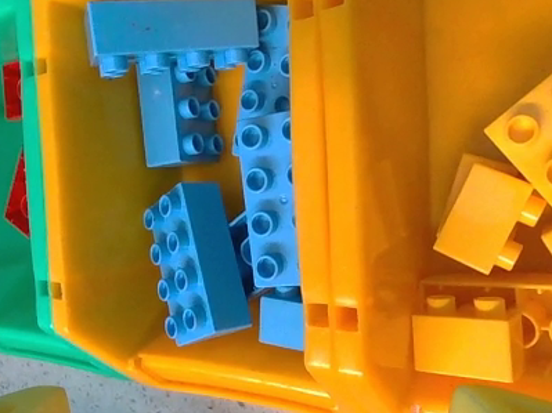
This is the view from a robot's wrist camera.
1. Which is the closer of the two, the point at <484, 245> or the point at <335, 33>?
Looks like the point at <335, 33>.
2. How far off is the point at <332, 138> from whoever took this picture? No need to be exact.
Roughly 15 cm from the viewpoint.
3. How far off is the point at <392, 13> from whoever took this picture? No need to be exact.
About 17 cm from the camera.
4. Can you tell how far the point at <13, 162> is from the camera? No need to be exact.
Depth: 32 cm.
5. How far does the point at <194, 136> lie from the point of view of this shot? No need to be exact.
Depth: 24 cm.
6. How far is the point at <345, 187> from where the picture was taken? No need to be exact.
Close to 15 cm.
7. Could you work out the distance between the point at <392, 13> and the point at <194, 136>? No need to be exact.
I'd say 10 cm.
